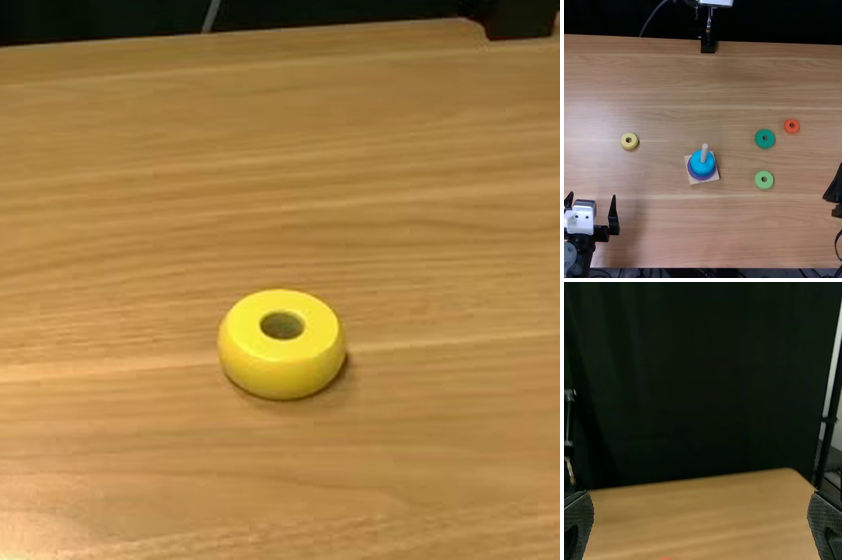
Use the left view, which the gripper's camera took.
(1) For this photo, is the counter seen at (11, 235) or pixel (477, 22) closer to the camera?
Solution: the counter seen at (11, 235)
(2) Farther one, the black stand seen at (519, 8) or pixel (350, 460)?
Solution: the black stand seen at (519, 8)
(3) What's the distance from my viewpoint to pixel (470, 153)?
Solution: 45.7 centimeters
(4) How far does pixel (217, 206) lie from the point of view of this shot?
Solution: 40.3 centimeters
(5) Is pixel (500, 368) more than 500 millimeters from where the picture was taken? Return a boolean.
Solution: false
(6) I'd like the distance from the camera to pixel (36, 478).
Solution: 25.7 centimeters
